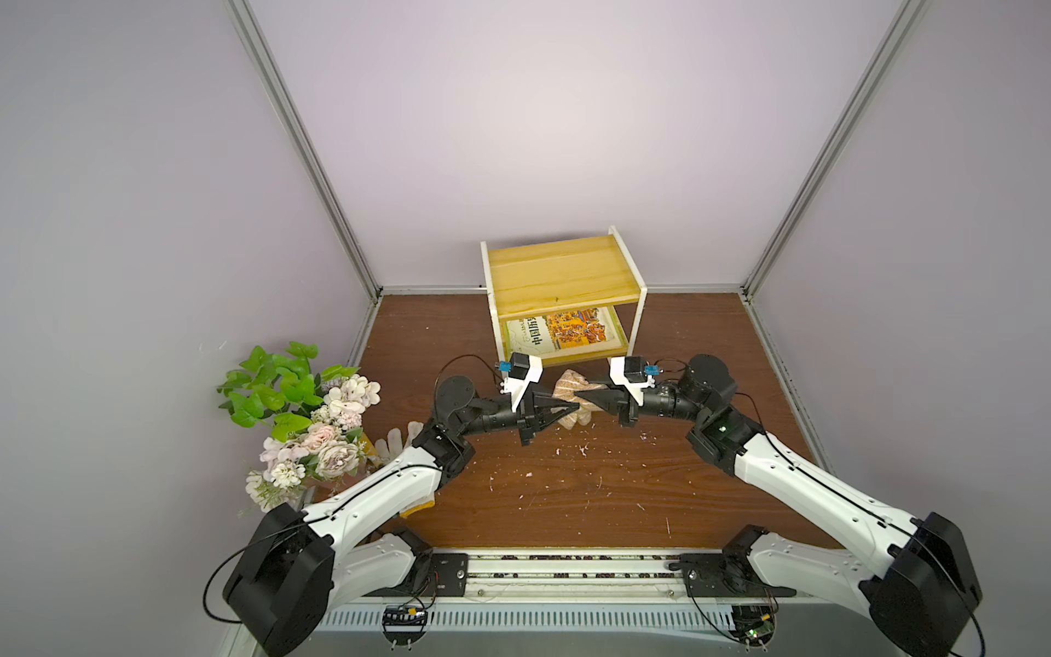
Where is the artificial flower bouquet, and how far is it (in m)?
(316, 408), 0.661 m
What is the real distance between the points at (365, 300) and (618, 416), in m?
0.959
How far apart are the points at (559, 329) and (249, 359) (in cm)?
59.5
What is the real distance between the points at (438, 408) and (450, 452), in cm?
8.2
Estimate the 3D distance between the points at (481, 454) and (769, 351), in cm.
84.7
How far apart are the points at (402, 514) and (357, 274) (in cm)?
70.4
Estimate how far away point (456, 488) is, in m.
0.864
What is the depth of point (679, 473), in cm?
87.5
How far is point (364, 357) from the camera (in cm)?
109.9
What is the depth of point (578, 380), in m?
0.629
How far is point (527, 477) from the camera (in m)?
0.873
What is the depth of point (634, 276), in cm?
76.2
